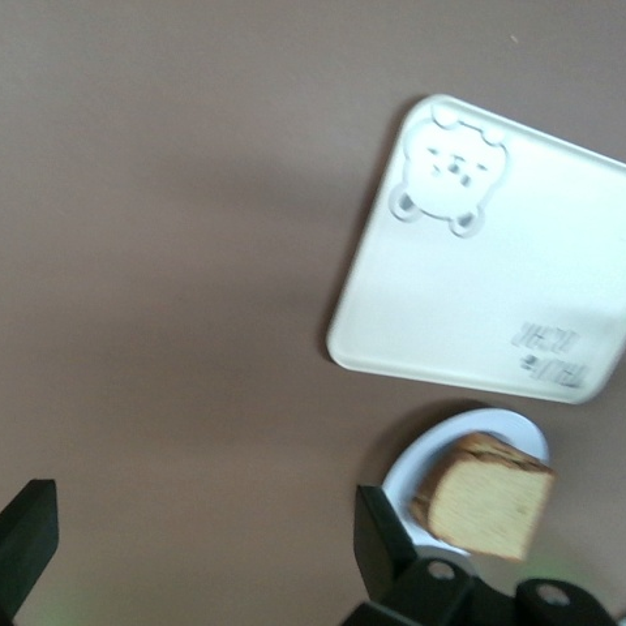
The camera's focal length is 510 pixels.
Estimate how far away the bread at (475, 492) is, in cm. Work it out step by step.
Actual span ≈ 13.8 cm
Endpoints: (431, 470), (537, 523)
Apparent span = √((537 − 431)² + (523 − 470)²) = 119 px
Depth = focal length × actual span ÷ apparent span = 510 × 13.8 ÷ 119 = 59.1 cm
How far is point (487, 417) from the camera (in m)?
0.56
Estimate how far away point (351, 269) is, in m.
0.48
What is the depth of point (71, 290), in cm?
43.2
